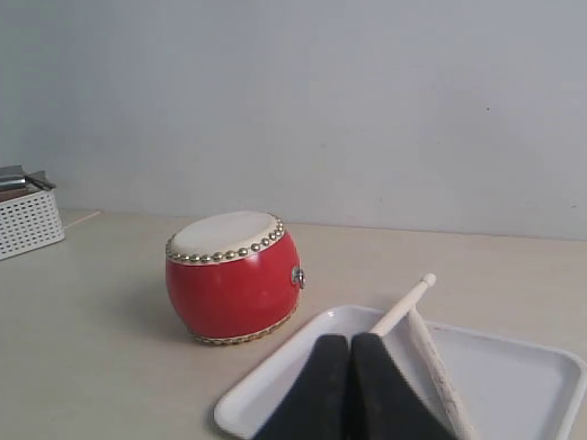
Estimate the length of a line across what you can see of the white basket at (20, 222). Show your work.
Actual span: about 8.7 cm
Opposite edges: (11, 199), (26, 251)
Span in the image = sqrt((26 - 11)^2 + (251 - 199)^2) = 54 px
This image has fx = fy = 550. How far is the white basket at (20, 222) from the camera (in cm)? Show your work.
Distance from the camera = focal length * actual span / span in the image = 550 * 8.7 / 54 = 88.6 cm
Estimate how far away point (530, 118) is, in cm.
61.7
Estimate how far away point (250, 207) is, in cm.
87.2
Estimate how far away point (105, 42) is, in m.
0.842
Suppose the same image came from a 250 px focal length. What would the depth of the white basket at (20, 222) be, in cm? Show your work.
Distance from the camera = focal length * actual span / span in the image = 250 * 8.7 / 54 = 40.3 cm
